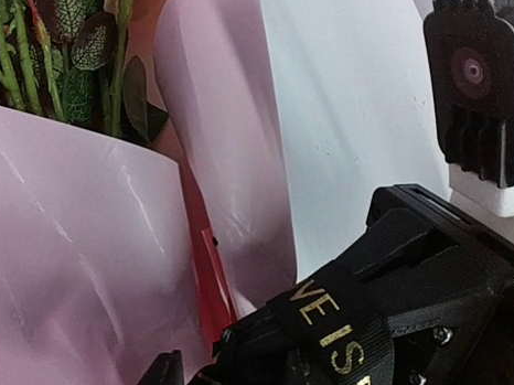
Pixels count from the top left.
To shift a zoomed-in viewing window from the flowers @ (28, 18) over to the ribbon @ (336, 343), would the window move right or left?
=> right
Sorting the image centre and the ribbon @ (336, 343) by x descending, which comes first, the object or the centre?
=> the object
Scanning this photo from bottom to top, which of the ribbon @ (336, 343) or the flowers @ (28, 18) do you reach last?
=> the flowers
